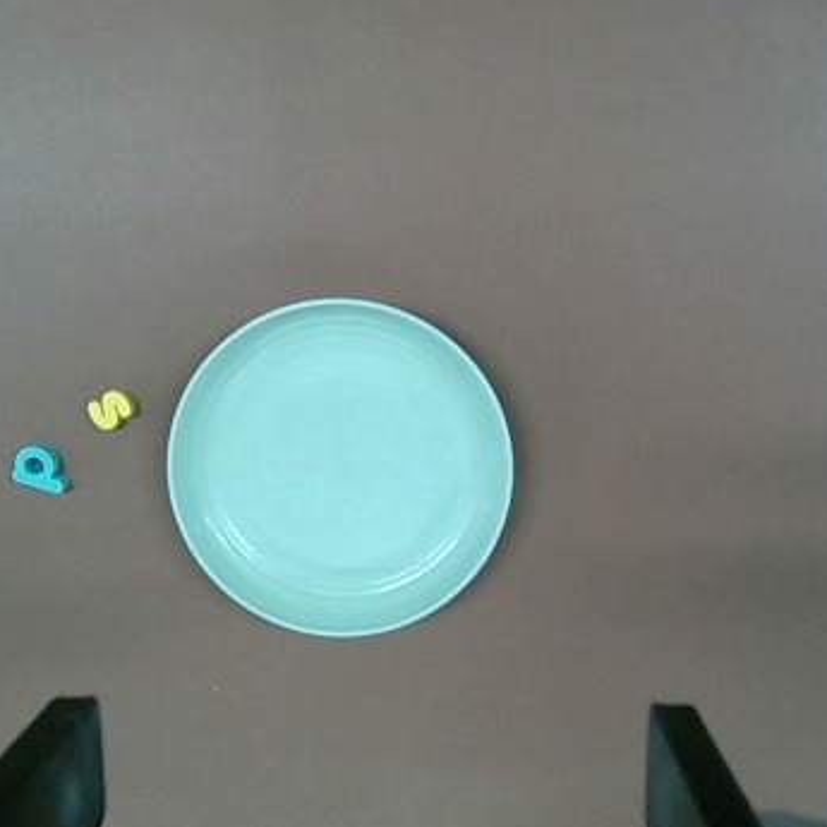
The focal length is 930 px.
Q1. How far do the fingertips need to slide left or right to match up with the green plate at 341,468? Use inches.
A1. 1.8 in to the left.

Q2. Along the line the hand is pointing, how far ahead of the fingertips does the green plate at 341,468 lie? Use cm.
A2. 39.0 cm along the approach axis.

